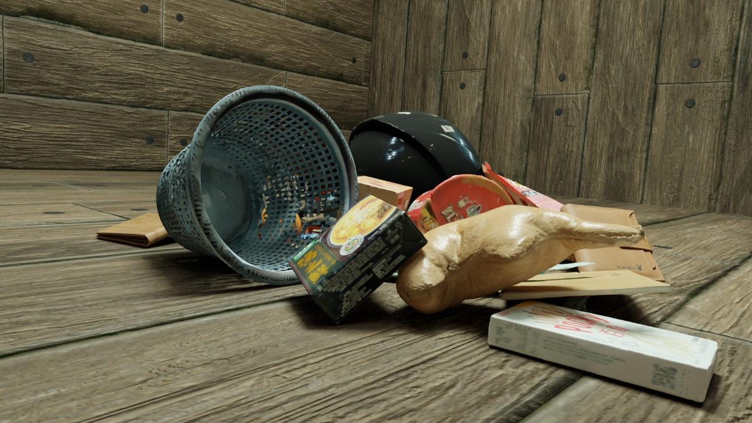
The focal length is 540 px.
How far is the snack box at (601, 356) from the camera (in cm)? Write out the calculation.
Edge pixels: (490, 317), (713, 373)
Actual size ≈ 18.5 cm
Size in pixels = sqrt((713 - 490)^2 + (373 - 317)^2) = 230 px
Distance = focal length * actual size / size in pixels = 540 * 18.5 / 230 = 43.4 cm
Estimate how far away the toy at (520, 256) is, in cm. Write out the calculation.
Edge pixels: (409, 305), (638, 226)
Actual size ≈ 22.9 cm
Size in pixels = sqrt((638 - 409)^2 + (305 - 226)^2) = 242 px
Distance = focal length * actual size / size in pixels = 540 * 22.9 / 242 = 51.1 cm
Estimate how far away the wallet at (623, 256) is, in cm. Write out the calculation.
Edge pixels: (561, 208), (664, 280)
Actual size ≈ 17.1 cm
Size in pixels = sqrt((664 - 561)^2 + (280 - 208)^2) = 126 px
Distance = focal length * actual size / size in pixels = 540 * 17.1 / 126 = 73.3 cm
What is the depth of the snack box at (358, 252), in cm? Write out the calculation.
Edge pixels: (310, 296), (406, 214)
Actual size ≈ 12.5 cm
Size in pixels = sqrt((406 - 310)^2 + (296 - 214)^2) = 126 px
Distance = focal length * actual size / size in pixels = 540 * 12.5 / 126 = 53.6 cm
